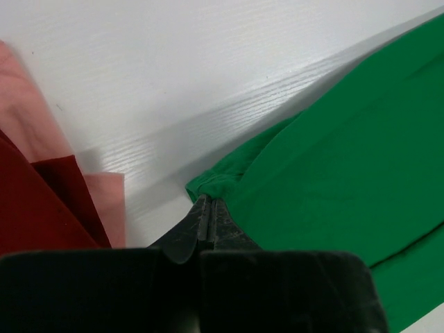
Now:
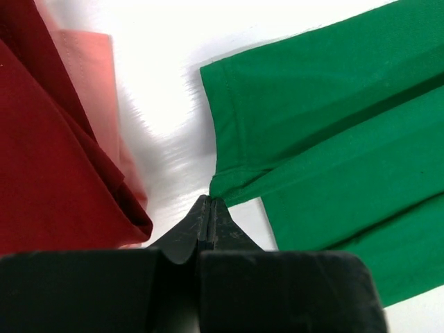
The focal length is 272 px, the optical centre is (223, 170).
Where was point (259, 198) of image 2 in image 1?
hidden
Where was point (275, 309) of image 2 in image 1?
on the gripper
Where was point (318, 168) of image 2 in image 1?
hidden
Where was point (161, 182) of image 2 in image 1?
hidden
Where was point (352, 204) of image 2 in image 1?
hidden
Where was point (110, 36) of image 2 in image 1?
[123, 175]
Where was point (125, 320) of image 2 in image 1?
on the gripper
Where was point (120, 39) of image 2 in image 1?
[131, 176]
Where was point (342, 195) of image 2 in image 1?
hidden
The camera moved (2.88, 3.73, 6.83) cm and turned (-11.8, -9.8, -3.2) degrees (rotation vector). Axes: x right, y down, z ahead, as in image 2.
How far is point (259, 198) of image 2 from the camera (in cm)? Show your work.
Match in image 1: hidden, so can't triangulate
Estimated depth ≈ 21.5 cm
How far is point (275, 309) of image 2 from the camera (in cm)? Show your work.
Match in image 1: it moves with the camera, so can't triangulate
Estimated depth ≈ 3.0 cm
